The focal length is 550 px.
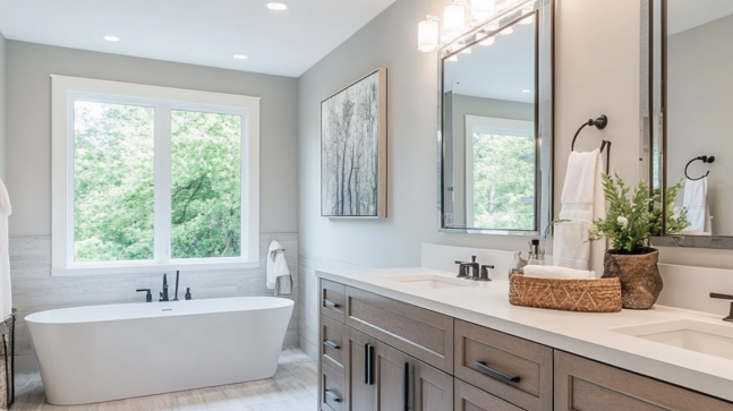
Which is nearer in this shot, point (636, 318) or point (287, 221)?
point (636, 318)

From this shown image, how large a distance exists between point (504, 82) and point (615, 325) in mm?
1317

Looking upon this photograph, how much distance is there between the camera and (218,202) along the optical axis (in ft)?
16.6

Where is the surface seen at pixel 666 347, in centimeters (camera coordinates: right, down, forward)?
(65, 31, 115)

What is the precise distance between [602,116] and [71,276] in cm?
414

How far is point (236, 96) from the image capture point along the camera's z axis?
4991mm

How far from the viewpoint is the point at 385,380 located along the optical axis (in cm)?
227

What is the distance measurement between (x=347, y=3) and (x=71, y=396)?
306 centimetres

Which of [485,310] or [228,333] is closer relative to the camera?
[485,310]

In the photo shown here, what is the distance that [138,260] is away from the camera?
4748 millimetres

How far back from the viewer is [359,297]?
255 cm

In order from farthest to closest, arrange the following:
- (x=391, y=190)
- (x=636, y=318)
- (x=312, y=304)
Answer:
(x=312, y=304) > (x=391, y=190) > (x=636, y=318)

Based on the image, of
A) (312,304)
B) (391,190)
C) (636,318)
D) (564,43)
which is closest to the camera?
(636,318)

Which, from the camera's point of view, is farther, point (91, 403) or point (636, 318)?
point (91, 403)

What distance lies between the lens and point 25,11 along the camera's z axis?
144 inches

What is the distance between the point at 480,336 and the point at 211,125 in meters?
3.95

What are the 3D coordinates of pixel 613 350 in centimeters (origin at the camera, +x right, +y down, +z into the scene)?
(54, 31, 115)

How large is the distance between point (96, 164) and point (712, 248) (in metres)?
4.48

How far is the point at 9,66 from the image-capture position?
430 centimetres

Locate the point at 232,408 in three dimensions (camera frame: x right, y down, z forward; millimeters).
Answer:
(-835, 1280, 3507)

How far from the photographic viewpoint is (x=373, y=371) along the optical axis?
2375 millimetres

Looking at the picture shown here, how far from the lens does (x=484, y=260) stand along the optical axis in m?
2.54

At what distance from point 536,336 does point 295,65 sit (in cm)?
389
